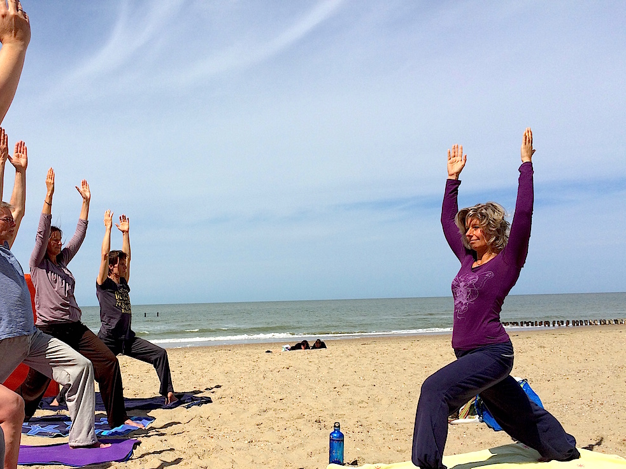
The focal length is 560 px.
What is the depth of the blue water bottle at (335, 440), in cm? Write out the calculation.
Endpoints: (337, 421), (336, 464)
Real span ~ 35.1 cm
Span in the image = sqrt((337 - 336)**2 + (464 - 421)**2) = 43 px
Distance = focal length * real span / span in the image = 560 * 35.1 / 43 = 457.1 cm
